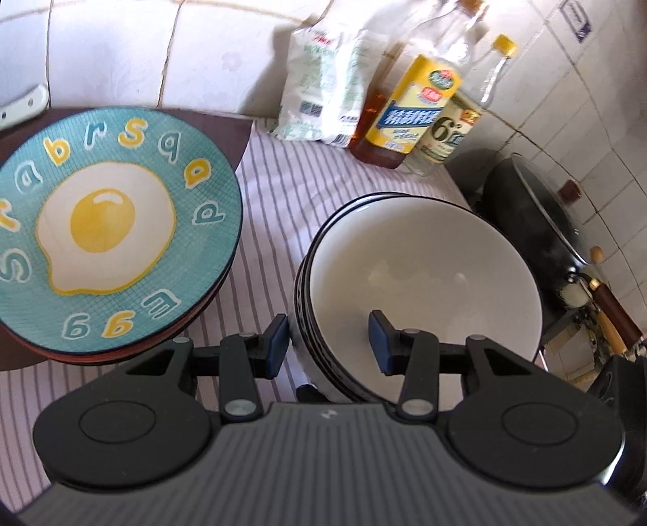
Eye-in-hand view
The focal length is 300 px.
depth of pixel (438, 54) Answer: ~28.0 cm
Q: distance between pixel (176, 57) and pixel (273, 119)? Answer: ~14.9 cm
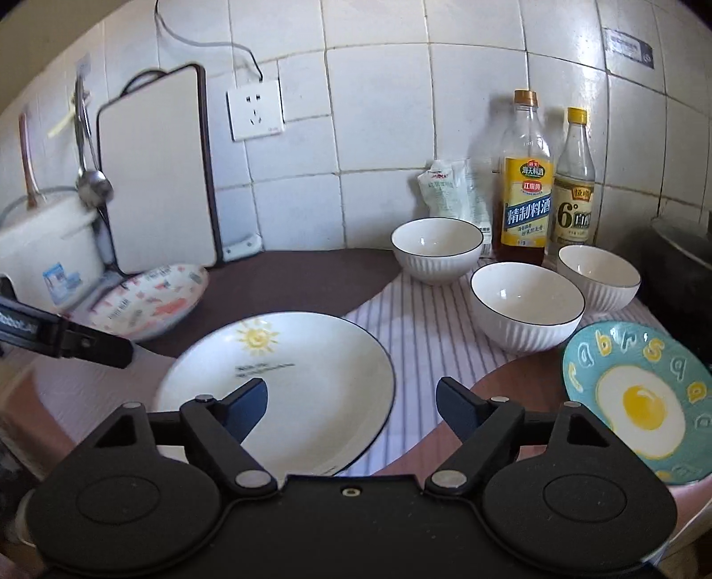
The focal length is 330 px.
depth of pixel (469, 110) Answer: ~40.3 cm
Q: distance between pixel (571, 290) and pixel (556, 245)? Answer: ~20.1 cm
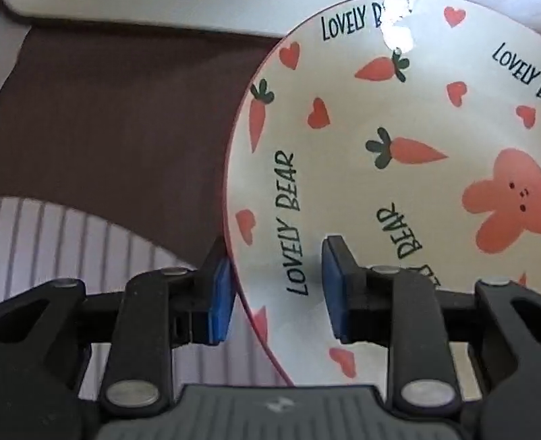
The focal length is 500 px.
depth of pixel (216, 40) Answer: ~33.4 cm
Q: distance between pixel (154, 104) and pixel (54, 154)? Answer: ~7.3 cm
